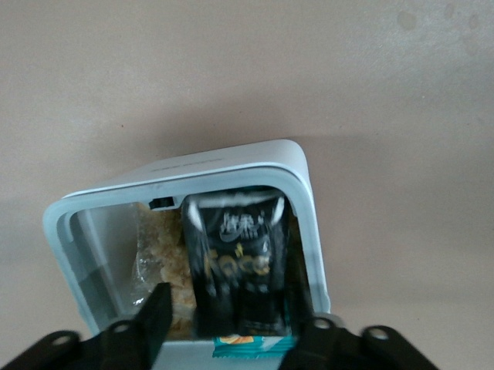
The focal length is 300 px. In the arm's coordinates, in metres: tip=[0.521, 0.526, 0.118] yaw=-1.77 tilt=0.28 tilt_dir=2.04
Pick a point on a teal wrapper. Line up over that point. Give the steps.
Teal wrapper: at (235, 346)
Going straight down, the gripper lands at: (229, 294)
Offset right in the image ≈ 0.001 m
Offset up in the image ≈ -0.041 m
Image right, in the arm's axes = (cos(yaw), sin(yaw)) = (cos(-1.77), sin(-1.77)) = (-0.198, -0.980)
Image up, in the arm's axes = (-sin(yaw), cos(yaw)) = (0.980, -0.198)
Move = offset right · image right + offset up · image up = 0.001 · (-0.198, -0.980) + (-0.041) · (0.980, -0.198) = (-0.040, 0.007) m
Target = tip + move = (0.521, 0.526) + (-0.040, 0.007) = (0.481, 0.533) m
Length of the move = √((-0.040)² + 0.007²) = 0.041 m
Lined up before the move (within 0.02 m)? 0.041 ≥ 0.02, so no
